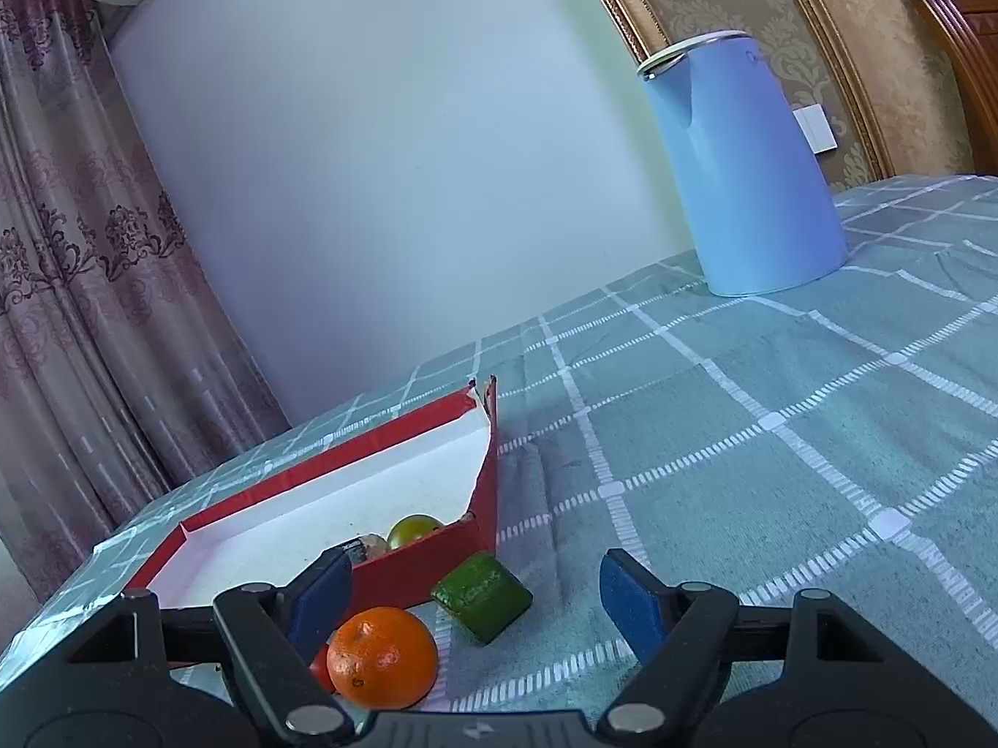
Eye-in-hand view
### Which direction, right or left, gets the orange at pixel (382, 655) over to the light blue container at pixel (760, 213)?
Right.

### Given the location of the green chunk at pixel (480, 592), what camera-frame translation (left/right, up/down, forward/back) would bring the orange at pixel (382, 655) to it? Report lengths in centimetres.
Right: 3.6 centimetres, up: 2.0 centimetres, forward: 1.7 centimetres.

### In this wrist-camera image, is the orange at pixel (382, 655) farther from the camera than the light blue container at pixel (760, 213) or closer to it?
Closer.

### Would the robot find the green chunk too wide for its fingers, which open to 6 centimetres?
No.

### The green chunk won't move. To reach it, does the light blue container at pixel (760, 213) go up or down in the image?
Down.

